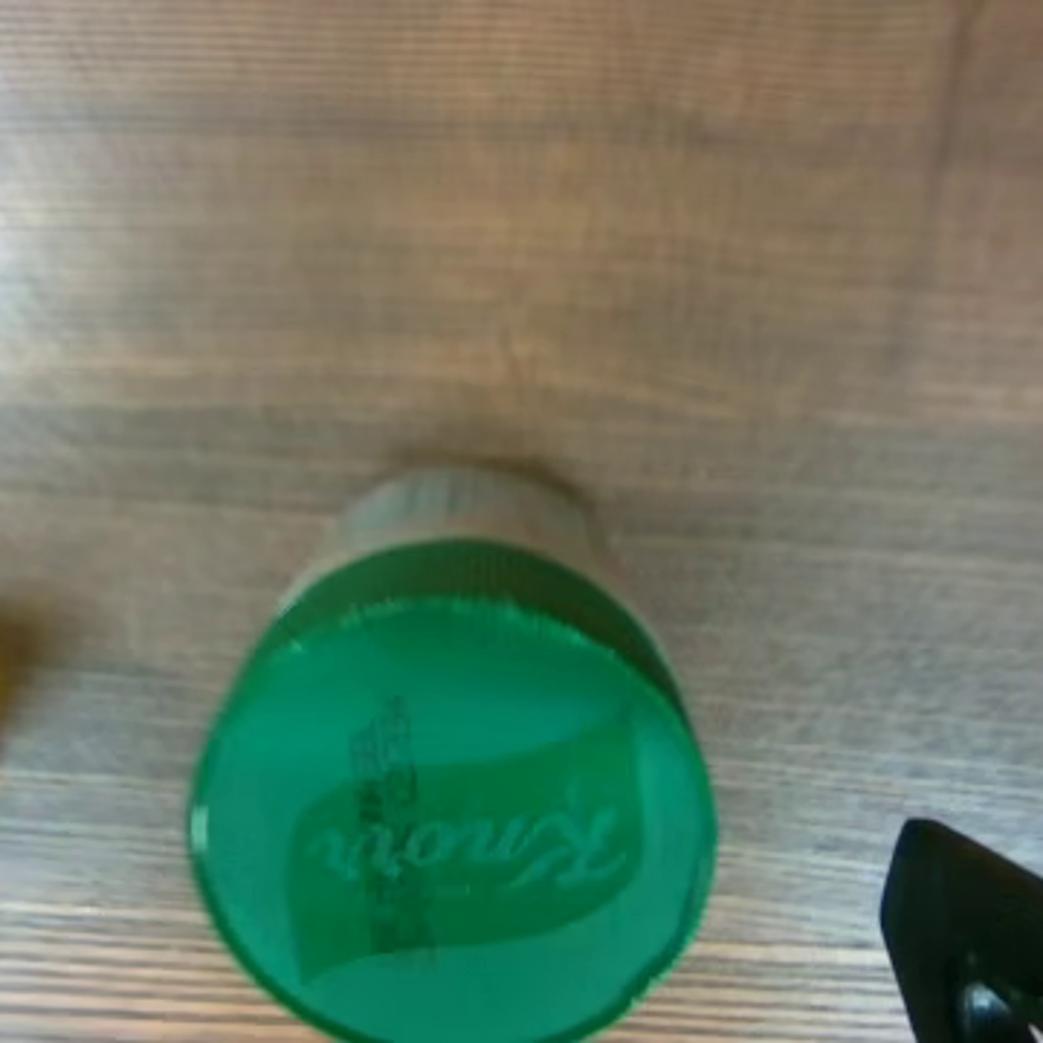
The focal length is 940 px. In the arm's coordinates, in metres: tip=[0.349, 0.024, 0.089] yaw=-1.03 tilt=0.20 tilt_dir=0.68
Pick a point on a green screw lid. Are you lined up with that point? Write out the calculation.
Green screw lid: at (456, 824)
Spot straight below the gripper: (435, 770)
Gap right in the picture ≈ 0.003 m
Gap up in the picture ≈ -0.007 m
Picture right, in the arm's axes = (cos(yaw), sin(yaw)) = (cos(-1.03), sin(-1.03)) = (0.515, -0.857)
Picture up, in the arm's axes = (-sin(yaw), cos(yaw)) = (0.857, 0.515)
Move = gap right * picture right + gap up * picture up = 0.003 * (0.515, -0.857) + (-0.007) * (0.857, 0.515) = (-0.004, -0.006) m
Target = tip + move = (0.349, 0.024) + (-0.004, -0.006) = (0.345, 0.018) m
Distance to move = sqrt((-0.004)^2 + (-0.006)^2) = 0.007 m
Lined up (within 0.02 m)? 0.007 < 0.02, so yes
